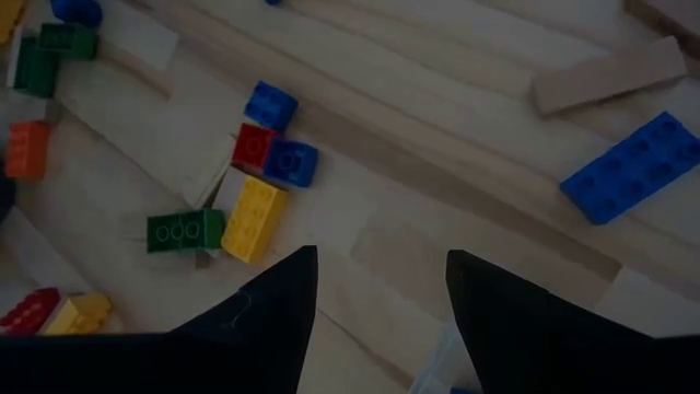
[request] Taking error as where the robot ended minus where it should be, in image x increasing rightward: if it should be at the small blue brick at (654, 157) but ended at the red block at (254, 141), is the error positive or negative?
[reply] Negative
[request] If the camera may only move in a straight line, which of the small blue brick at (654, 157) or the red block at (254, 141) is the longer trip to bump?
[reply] The red block
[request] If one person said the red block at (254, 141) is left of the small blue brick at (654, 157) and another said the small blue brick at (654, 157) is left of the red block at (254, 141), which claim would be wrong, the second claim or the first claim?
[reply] The second claim
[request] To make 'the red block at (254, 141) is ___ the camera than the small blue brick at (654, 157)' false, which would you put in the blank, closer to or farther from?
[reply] Closer to
